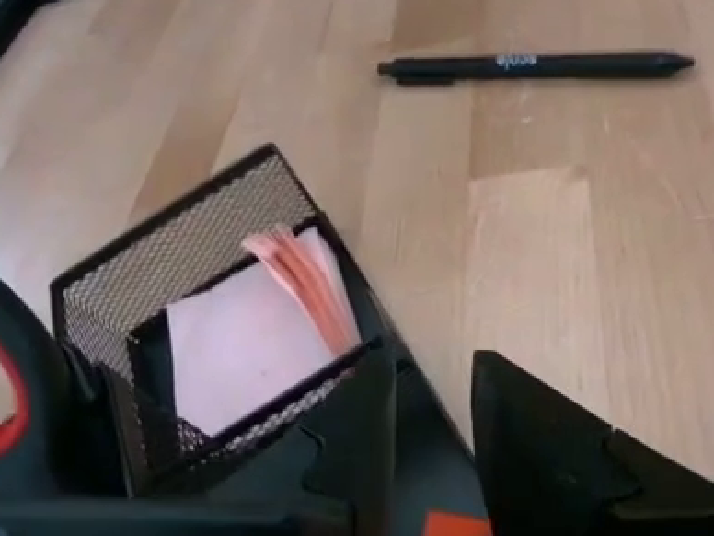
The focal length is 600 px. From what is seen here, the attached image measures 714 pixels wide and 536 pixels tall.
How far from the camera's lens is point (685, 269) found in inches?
7.85

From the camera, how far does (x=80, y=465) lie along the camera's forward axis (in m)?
0.111

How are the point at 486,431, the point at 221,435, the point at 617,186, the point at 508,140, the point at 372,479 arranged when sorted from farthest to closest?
the point at 508,140 > the point at 617,186 > the point at 221,435 > the point at 486,431 > the point at 372,479

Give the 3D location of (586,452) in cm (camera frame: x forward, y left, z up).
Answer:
(6.7, -2.6, -2.1)

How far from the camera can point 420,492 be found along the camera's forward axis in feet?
0.605

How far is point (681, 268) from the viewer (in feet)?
0.657

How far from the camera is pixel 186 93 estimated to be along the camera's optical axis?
38.5 centimetres

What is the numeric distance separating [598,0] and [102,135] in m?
0.308

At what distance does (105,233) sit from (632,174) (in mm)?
265

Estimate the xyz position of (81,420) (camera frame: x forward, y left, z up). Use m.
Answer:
(0.113, 0.052, -0.029)

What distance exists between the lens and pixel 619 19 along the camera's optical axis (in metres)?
0.280

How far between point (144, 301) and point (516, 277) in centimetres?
15.3

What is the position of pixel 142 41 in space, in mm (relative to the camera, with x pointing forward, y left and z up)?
(453, 163, 172)

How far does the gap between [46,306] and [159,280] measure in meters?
0.101

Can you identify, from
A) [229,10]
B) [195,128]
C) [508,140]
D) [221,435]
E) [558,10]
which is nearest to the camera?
[221,435]

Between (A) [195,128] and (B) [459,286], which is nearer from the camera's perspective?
(B) [459,286]

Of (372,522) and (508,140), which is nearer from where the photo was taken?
(372,522)

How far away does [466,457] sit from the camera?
18.4cm

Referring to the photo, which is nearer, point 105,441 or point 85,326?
point 105,441

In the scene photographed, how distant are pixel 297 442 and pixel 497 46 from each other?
0.277 m

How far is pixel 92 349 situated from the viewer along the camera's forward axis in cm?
22.7

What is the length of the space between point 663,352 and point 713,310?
22mm

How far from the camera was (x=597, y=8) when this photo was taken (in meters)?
0.290
